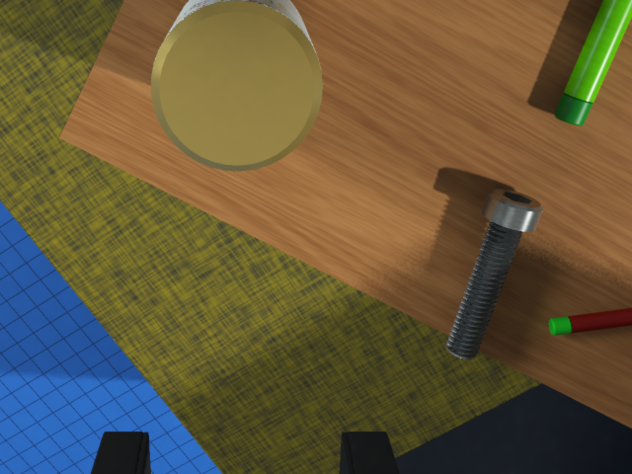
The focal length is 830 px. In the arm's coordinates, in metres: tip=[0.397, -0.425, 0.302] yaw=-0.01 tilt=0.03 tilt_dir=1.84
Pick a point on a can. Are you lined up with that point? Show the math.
Can: at (237, 82)
Spot straight below the gripper: (248, 87)
Offset right in the picture ≈ -0.004 m
Offset up in the picture ≈ 0.002 m
Picture right, in the arm's axes = (cos(yaw), sin(yaw)) = (cos(-0.01), sin(-0.01)) = (1.000, -0.010)
Picture up, in the arm's axes = (-sin(yaw), cos(yaw)) = (0.010, 1.000)
Move = offset right × picture right + offset up × picture up = -0.004 × (1.000, -0.010) + 0.002 × (0.010, 1.000) = (-0.004, 0.002) m
Goal = tip + move = (0.397, -0.425) + (-0.004, 0.002) = (0.393, -0.423) m
Length of the move = √((-0.004)² + 0.002²) = 0.004 m
Lined up (within 0.02 m)? 0.004 < 0.02, so yes
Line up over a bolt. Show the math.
Bolt: at (491, 267)
Spot straight below the gripper: (248, 87)
Offset right in the picture ≈ 0.139 m
Offset up in the picture ≈ -0.124 m
Picture right, in the arm's axes = (cos(yaw), sin(yaw)) = (cos(-0.01), sin(-0.01)) = (1.000, -0.010)
Picture up, in the arm's axes = (-sin(yaw), cos(yaw)) = (0.010, 1.000)
Move = offset right × picture right + offset up × picture up = 0.139 × (1.000, -0.010) + (-0.124) × (0.010, 1.000) = (0.138, -0.125) m
Goal = tip + move = (0.397, -0.425) + (0.138, -0.125) = (0.535, -0.550) m
Length of the move = √(0.138² + (-0.125)²) = 0.186 m
Already lined up (within 0.02 m)? 0.186 ≥ 0.02, so no
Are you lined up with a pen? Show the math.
Pen: at (603, 320)
Spot straight below the gripper: (248, 87)
Offset right in the picture ≈ 0.216 m
Offset up in the picture ≈ -0.165 m
Picture right, in the arm's axes = (cos(yaw), sin(yaw)) = (cos(-0.01), sin(-0.01)) = (1.000, -0.010)
Picture up, in the arm's axes = (-sin(yaw), cos(yaw)) = (0.010, 1.000)
Move = offset right × picture right + offset up × picture up = 0.216 × (1.000, -0.010) + (-0.165) × (0.010, 1.000) = (0.214, -0.167) m
Goal = tip + move = (0.397, -0.425) + (0.214, -0.167) = (0.611, -0.592) m
Length of the move = √(0.214² + (-0.167)²) = 0.271 m
Lined up (within 0.02 m)? 0.271 ≥ 0.02, so no
